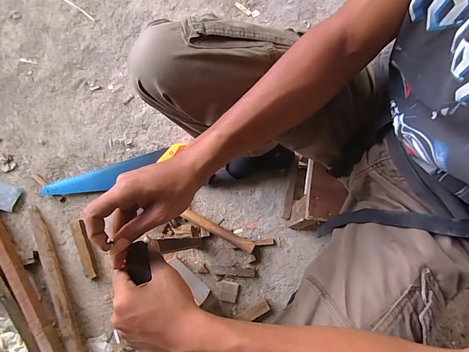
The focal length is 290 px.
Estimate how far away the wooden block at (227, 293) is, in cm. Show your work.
Edge pixels: (230, 281), (226, 302)
True span ≈ 5.3 cm
Span in pixels = √((230 − 226)² + (302 − 281)²) = 21 px
Depth = focal length × true span / span in pixels = 290 × 5.3 / 21 = 73.2 cm
